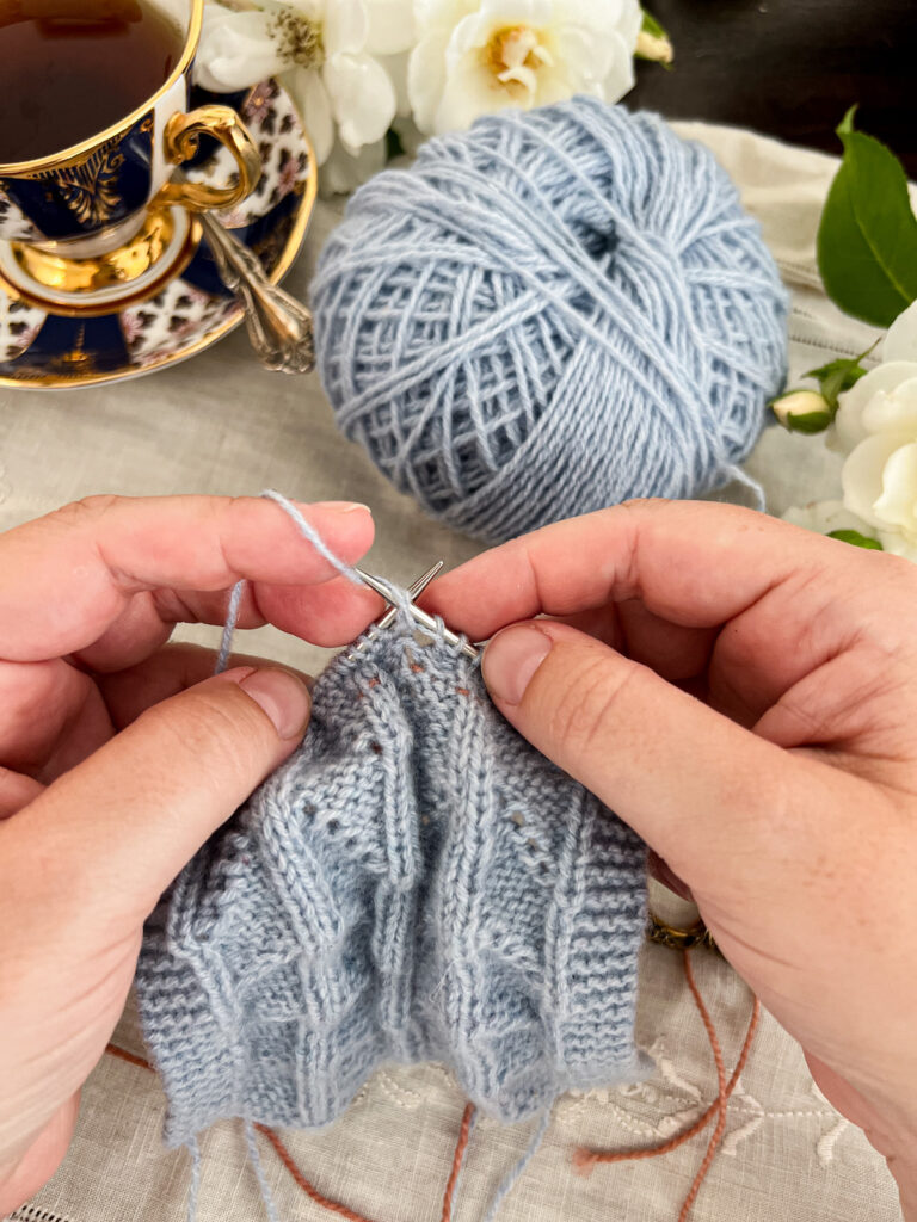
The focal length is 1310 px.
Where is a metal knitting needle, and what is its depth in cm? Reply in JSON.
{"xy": [420, 616], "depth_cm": 23.9}
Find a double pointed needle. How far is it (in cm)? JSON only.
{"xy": [417, 610], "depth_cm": 23.9}
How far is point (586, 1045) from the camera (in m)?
0.239
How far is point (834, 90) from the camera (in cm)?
35.0
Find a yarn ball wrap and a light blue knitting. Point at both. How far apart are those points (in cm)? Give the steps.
Yarn ball wrap: pixel (551, 318), depth: about 26.0 cm
Light blue knitting: pixel (398, 914), depth: about 24.8 cm
Offset in the image plane: about 12.0 cm
Depth offset = 26.0 - 24.8 = 1.2 cm
Total distance = sqrt(offset in the image plane^2 + depth offset^2) = sqrt(12.0^2 + 1.2^2) = 12.1 cm
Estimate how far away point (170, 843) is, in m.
0.219
